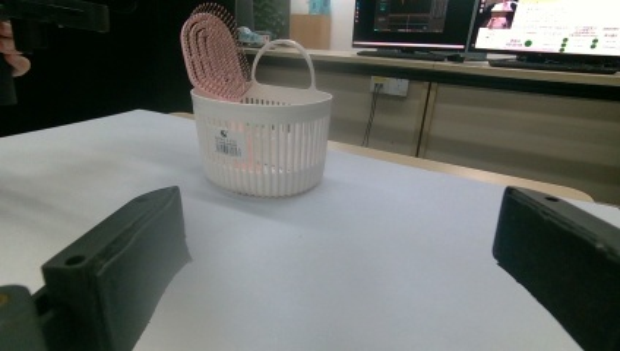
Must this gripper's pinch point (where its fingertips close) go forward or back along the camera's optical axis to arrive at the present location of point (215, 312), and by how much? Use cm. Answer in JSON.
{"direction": "forward", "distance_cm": 8.8}

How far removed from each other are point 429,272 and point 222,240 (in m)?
0.168

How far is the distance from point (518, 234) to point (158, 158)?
43.6cm

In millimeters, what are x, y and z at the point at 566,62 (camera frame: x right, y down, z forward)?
(1138, -498, 1396)

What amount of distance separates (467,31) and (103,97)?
1595mm

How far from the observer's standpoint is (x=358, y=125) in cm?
159.2

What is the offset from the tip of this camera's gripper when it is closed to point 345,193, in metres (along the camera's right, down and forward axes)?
(0.032, 0.015, 0.243)

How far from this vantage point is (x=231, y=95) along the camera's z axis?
1.284ft

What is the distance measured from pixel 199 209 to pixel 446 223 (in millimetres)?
242

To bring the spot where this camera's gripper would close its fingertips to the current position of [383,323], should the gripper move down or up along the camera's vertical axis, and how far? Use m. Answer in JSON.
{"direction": "down", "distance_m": 0.086}

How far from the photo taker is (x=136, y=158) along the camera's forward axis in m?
0.428

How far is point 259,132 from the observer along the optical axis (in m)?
0.305

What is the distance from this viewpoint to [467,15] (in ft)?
4.996

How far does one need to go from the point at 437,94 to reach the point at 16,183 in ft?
4.721

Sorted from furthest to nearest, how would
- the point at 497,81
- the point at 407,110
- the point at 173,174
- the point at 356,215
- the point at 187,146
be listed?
the point at 407,110, the point at 497,81, the point at 187,146, the point at 173,174, the point at 356,215

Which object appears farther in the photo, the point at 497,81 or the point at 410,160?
the point at 497,81

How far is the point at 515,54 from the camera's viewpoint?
4.864 feet

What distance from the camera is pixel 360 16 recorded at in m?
1.763

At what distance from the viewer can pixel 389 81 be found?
143.6 centimetres

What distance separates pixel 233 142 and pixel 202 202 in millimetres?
70

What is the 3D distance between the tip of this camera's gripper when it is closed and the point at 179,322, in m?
0.146

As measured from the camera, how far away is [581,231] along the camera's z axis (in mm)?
64

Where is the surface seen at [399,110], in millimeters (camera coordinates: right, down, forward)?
(423, -301, 1485)

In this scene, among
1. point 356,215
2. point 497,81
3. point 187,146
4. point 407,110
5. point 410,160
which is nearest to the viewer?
point 356,215

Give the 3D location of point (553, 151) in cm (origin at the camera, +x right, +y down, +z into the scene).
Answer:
(101.0, -9.7, 130.5)

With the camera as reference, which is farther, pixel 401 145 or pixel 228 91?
pixel 401 145
